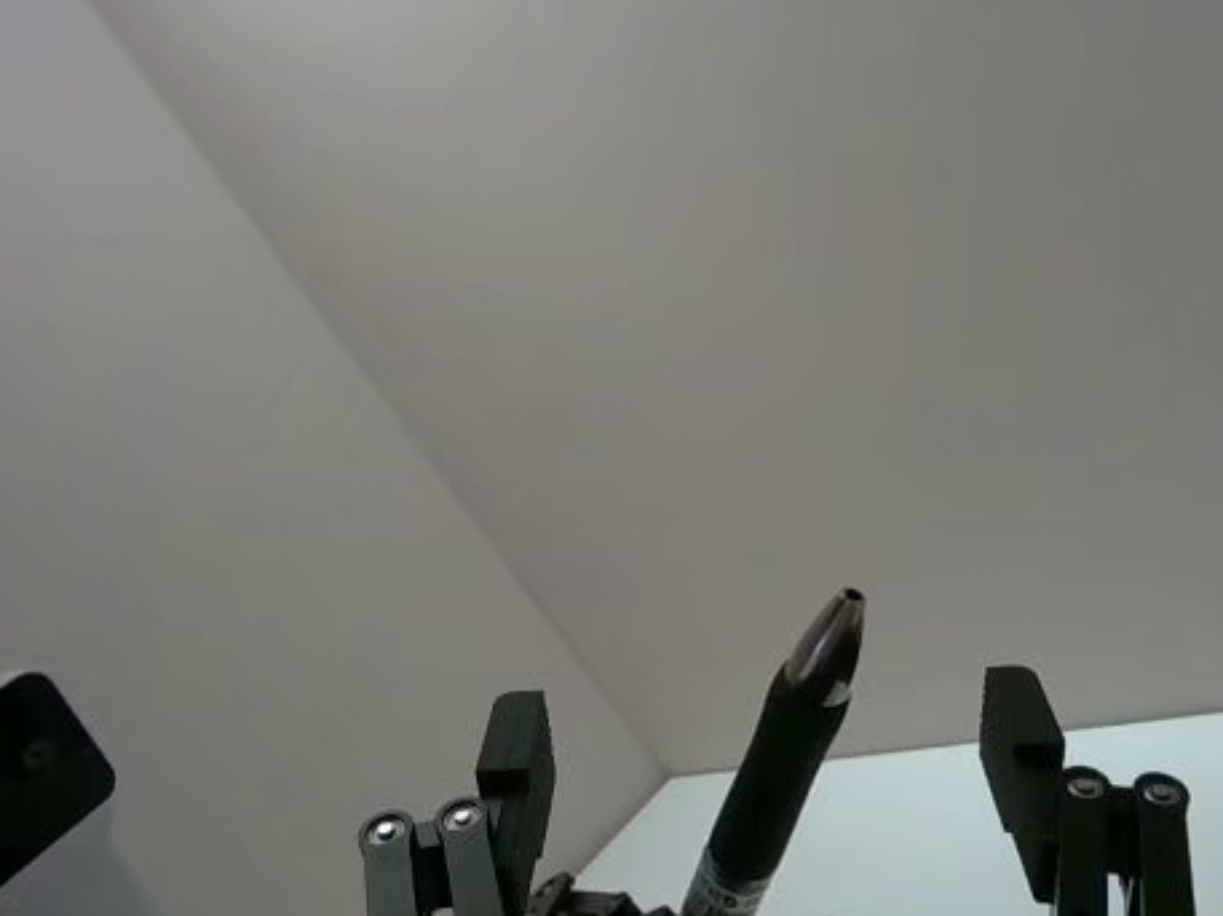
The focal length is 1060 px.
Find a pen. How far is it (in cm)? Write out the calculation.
Position in the image: (806, 703)
Edge pixels: (748, 754), (812, 781)
Size in pixels = sqrt((812 - 748)^2 + (781 - 754)^2) = 69 px
Actual size: about 1.0 cm
Depth = focal length * actual size / size in pixels = 1060 * 1.0 / 69 = 15.4 cm
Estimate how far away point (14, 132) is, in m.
0.718
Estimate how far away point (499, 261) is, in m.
0.679
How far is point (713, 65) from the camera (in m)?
0.491
